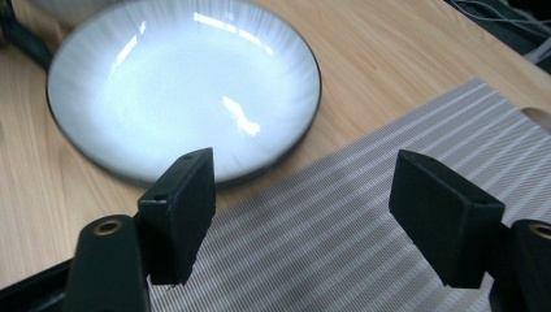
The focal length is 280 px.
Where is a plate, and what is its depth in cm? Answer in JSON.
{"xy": [182, 77], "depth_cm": 23.6}
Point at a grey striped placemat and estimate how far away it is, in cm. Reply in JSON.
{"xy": [308, 250], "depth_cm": 18.7}
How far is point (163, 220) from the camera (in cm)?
6.7
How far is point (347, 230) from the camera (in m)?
0.197
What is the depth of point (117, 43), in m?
0.223
